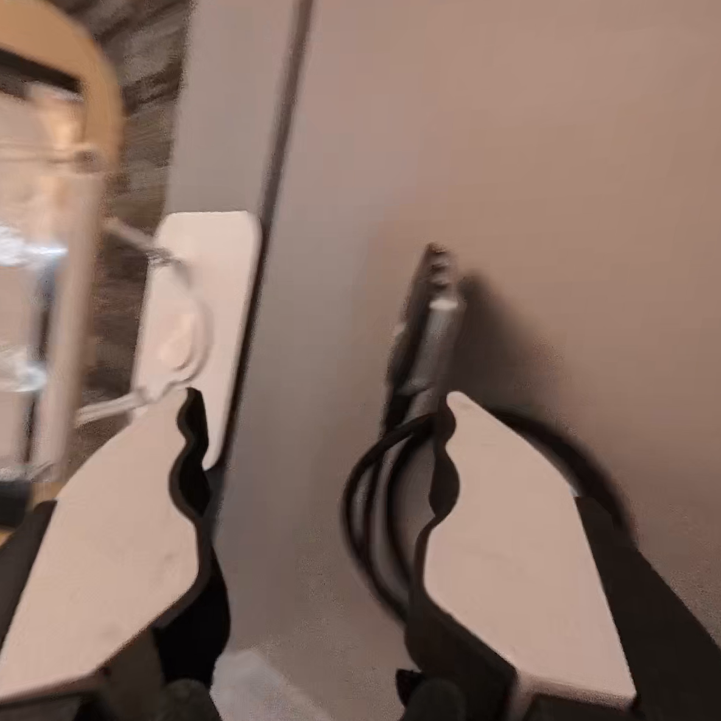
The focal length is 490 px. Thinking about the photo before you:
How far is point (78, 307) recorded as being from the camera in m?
0.30

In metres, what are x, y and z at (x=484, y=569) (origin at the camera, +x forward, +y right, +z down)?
(0.074, 0.019, 0.033)

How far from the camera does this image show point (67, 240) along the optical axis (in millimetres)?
291

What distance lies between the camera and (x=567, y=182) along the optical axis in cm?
25.7

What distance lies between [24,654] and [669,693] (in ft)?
0.27

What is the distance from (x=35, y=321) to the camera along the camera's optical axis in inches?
11.52

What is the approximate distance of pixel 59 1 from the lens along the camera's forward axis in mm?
3009

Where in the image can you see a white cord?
(204, 324)

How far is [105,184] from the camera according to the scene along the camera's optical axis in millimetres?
300

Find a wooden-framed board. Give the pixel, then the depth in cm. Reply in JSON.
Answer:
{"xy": [93, 108], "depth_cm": 30.0}

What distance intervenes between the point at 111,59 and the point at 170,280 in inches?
101.18

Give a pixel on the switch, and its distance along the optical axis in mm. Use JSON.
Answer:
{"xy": [432, 343], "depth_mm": 204}

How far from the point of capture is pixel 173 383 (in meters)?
0.46

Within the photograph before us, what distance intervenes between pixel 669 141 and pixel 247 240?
11.17 inches

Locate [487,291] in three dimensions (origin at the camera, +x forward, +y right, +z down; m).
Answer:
(0.275, 0.066, -0.033)

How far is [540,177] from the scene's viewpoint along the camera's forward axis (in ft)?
0.88
